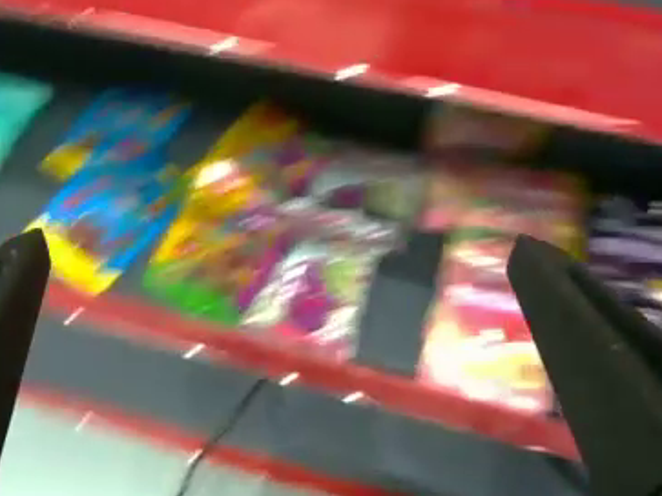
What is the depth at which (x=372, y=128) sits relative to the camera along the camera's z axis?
694mm

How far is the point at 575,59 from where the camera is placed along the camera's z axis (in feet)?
0.708

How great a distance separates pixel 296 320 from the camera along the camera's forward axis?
0.564m

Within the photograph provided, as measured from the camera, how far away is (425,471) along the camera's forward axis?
903 millimetres

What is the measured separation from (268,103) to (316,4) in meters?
0.475

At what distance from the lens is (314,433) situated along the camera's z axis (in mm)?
902

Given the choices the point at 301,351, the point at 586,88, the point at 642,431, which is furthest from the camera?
the point at 301,351

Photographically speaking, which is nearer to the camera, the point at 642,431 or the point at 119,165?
the point at 642,431

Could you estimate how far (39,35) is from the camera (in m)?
0.690

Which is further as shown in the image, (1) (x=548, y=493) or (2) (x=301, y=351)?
(1) (x=548, y=493)

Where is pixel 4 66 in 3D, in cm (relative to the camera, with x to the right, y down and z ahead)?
(-38.9, -21.8, 68.0)

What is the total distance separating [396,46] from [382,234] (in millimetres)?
379

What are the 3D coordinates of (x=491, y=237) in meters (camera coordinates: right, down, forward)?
(0.149, -0.008, 0.600)

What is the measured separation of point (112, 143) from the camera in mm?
623

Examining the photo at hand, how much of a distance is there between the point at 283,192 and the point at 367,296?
13.7 centimetres

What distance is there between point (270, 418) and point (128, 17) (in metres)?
0.756

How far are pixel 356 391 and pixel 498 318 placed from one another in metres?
0.147

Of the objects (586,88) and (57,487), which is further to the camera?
(57,487)

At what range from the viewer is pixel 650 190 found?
67.5 centimetres

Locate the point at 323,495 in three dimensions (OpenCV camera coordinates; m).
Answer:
(-0.012, 0.395, 0.946)

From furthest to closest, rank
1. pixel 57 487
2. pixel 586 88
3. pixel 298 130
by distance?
1. pixel 57 487
2. pixel 298 130
3. pixel 586 88

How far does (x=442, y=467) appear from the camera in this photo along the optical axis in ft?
2.978

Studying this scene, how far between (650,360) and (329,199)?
0.533m
